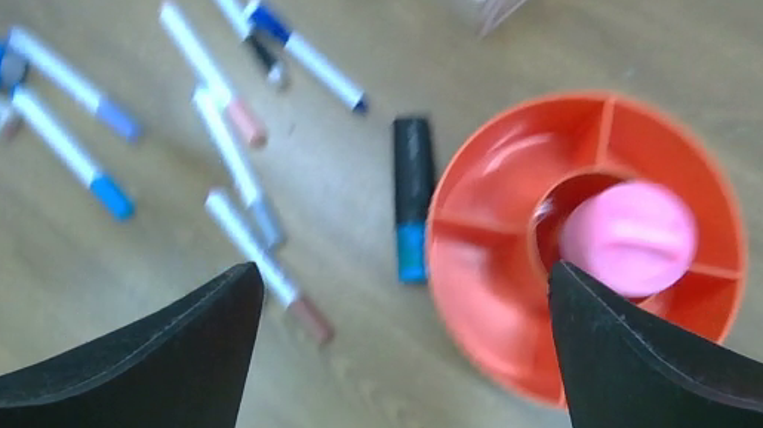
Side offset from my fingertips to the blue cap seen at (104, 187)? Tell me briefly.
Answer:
It comes to 0.201 meters to the left.
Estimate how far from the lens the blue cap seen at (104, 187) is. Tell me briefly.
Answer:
Somewhere near 0.374 meters.
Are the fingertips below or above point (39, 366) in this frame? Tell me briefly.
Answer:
In the frame, the fingertips are above point (39, 366).
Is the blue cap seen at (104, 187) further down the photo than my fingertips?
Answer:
No.
